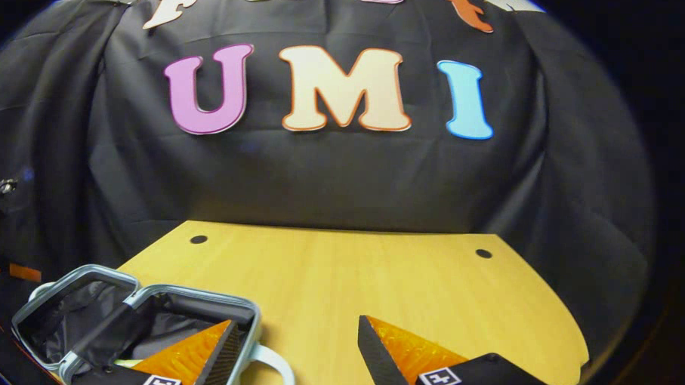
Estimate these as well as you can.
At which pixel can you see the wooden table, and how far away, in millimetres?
[384, 297], 448 mm
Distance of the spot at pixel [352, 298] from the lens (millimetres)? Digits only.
440
